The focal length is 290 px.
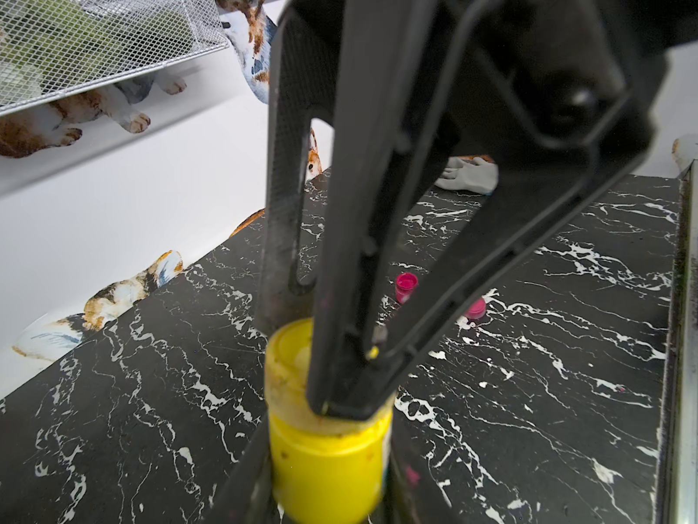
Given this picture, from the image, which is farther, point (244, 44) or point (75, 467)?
point (244, 44)

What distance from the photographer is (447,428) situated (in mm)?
308

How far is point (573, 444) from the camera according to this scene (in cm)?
28.3

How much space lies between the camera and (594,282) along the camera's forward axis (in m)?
0.408

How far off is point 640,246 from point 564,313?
0.574 feet

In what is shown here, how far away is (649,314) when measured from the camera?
0.362 m

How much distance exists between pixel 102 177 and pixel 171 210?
12.6cm

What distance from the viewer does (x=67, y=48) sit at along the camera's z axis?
334mm

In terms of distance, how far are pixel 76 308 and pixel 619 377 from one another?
800 mm

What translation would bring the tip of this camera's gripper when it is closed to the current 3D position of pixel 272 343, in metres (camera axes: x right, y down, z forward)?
(-0.014, -0.030, -0.025)

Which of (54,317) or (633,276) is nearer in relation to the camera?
(633,276)

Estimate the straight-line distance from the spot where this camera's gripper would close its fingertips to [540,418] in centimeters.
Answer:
29.7

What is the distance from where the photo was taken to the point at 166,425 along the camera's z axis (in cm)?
35.6

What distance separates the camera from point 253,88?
658 millimetres

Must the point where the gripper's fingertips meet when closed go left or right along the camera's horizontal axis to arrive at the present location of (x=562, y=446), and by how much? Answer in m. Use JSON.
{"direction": "right", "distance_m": 0.200}

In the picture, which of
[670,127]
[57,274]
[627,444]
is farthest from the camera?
[670,127]

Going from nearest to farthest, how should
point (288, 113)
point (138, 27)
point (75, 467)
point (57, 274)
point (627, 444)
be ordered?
point (288, 113), point (627, 444), point (75, 467), point (138, 27), point (57, 274)

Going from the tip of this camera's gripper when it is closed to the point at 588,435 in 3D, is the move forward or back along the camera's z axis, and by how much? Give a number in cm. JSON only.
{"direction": "forward", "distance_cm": 19.0}

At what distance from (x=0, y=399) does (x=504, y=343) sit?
2.435 feet

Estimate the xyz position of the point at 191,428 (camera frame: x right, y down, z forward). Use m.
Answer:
(-0.192, 0.189, 0.348)

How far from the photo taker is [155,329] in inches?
18.91

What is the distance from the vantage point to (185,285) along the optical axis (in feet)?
1.822

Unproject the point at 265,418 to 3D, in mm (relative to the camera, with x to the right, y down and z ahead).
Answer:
(-25, 43, 86)

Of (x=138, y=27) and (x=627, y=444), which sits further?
(x=138, y=27)

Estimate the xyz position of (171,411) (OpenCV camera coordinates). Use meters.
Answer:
(-0.230, 0.180, 0.367)

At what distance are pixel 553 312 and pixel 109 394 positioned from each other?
60.9 cm

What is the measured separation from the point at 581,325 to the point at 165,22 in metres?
0.684
